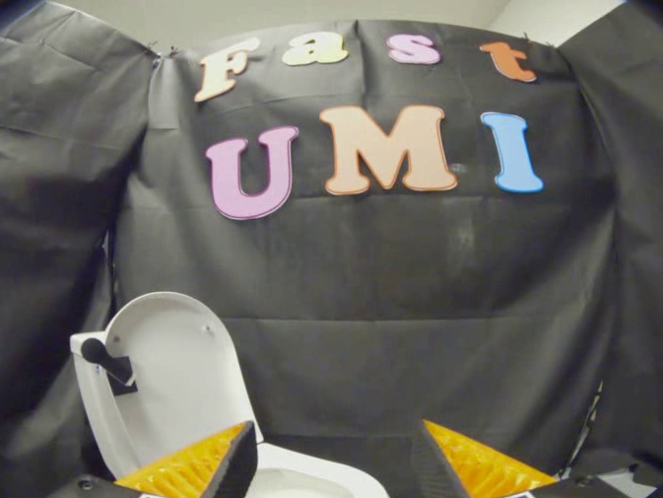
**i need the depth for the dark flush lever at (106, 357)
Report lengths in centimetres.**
38.9 centimetres from the camera.

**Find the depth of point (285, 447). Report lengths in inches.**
Roughly 28.3 inches from the viewpoint.

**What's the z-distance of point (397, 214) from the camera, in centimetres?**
Its depth is about 79.3 centimetres.

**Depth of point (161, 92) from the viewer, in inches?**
Depth: 39.2 inches.

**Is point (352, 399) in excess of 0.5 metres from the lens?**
yes

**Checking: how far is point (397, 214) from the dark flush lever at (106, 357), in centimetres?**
approx 71.3 centimetres

